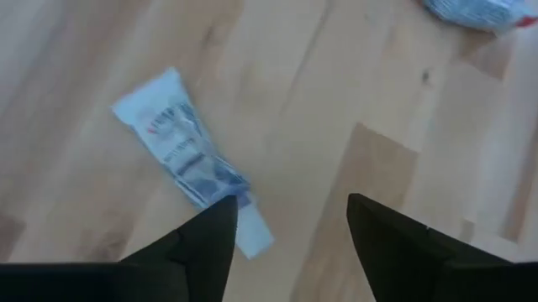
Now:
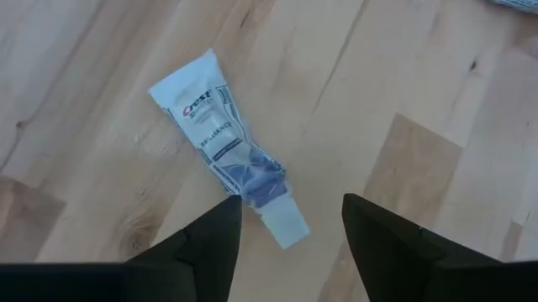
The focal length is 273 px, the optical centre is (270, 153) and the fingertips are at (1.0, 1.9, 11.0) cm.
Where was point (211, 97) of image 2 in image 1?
[173, 114]
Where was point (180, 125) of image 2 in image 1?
[144, 141]
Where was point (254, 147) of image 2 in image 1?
[218, 161]
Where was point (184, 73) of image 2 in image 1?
[146, 91]
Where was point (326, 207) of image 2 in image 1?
[291, 216]
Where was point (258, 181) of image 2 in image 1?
[222, 194]
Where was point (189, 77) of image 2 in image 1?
[151, 95]
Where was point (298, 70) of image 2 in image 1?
[260, 85]
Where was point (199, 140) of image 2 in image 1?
[164, 156]
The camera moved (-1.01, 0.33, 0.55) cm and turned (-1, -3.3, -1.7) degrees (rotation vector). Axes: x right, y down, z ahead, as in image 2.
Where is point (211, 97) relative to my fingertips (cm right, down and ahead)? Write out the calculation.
Same point in image 1: (173, 114)
Lens distortion: small
With the camera's turn undone = (173, 114) rotated by (1, 3.3, 1.7) degrees = (191, 107)
Shift in x = 191 - 211 = -20 px
Pixels from centre = 191 - 270 = -79 px
Depth = (focal length × move right - pixels from centre × move ahead) / shift = (273 × (-1.01) - (-79) × 0.55) / (-20) = (-275.73 - (-43.45)) / (-20) = -232.28 / (-20) = 11.6 cm
Right of the camera = (x - centre x) × depth / focal length = (211 - 270) × 11.6 / 273 = -2.5 cm
Down from the camera = (y - centre y) × depth / focal length = (97 - 153) × 11.6 / 273 = -2.4 cm
From the fingertips = (right, down, depth) - fingertips = (-2.5, -2.4, 11.6) - (1.0, 1.9, 11.0) = (-3.5, -4.3, 0.6) cm
Would closing now pinch that exact spot? no
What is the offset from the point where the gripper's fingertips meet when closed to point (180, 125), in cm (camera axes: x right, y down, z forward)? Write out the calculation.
Same point in image 1: (144, 141)
Lens distortion: small
With the camera's turn undone = (144, 141) rotated by (1, 3.3, 1.7) degrees = (163, 133)
Shift in x = 163 - 180 = -17 px
Pixels from centre = 163 - 270 = -107 px
Depth = (focal length × move right - pixels from centre × move ahead) / shift = (273 × (-1.01) - (-107) × 0.55) / (-17) = (-275.73 - (-58.85)) / (-17) = -216.88 / (-17) = 12.8 cm
Right of the camera = (x - centre x) × depth / focal length = (180 - 270) × 12.8 / 273 = -4.2 cm
Down from the camera = (y - centre y) × depth / focal length = (125 - 153) × 12.8 / 273 = -1.3 cm
From the fingertips = (right, down, depth) - fingertips = (-4.2, -1.3, 12.8) - (1.0, 1.9, 11.0) = (-5.2, -3.2, 1.8) cm
Would closing now pinch that exact spot? no
